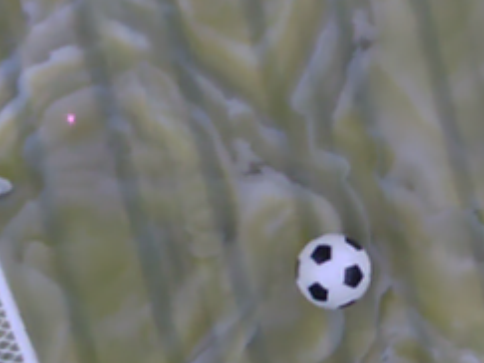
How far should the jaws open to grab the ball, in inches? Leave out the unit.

1.3

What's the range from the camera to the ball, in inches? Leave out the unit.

16.1

